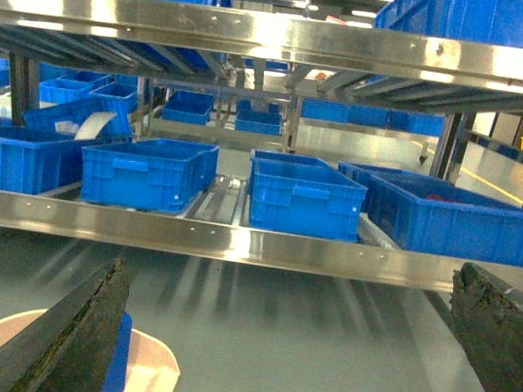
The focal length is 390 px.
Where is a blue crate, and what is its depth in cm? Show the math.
Pixel: (297, 198)
Endpoints: (252, 191), (360, 207)
Size in pixels = √((360 − 252)² + (207 − 191)²) = 109 px
Real size ≈ 29.3 cm
Depth = focal length × real size ÷ size in pixels = 390 × 29.3 ÷ 109 = 104.8 cm
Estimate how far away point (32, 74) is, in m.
2.44
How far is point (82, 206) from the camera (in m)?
1.02
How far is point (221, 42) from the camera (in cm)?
87.2
